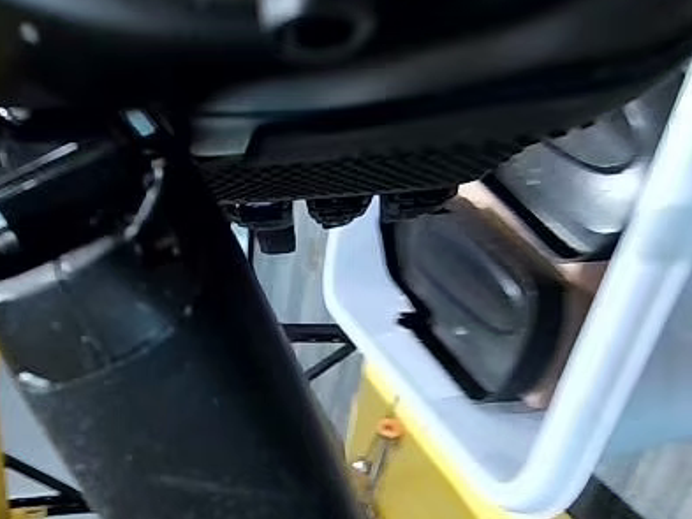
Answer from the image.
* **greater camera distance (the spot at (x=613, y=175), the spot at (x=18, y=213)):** spot at (x=613, y=175)
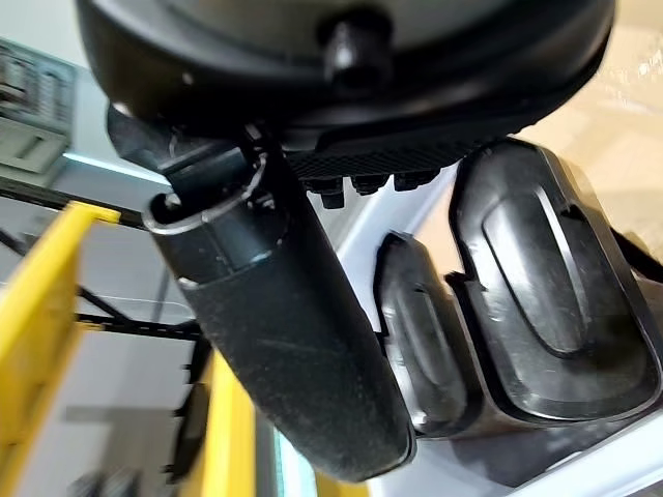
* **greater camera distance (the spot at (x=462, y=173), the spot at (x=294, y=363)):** spot at (x=462, y=173)
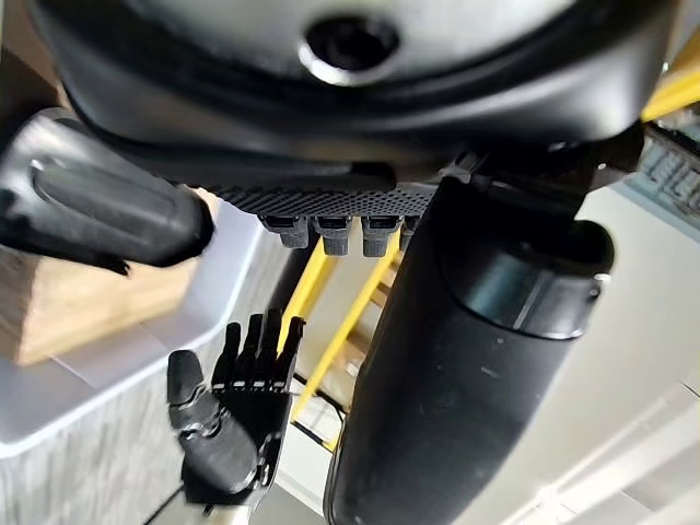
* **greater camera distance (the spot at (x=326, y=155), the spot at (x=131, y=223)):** spot at (x=131, y=223)
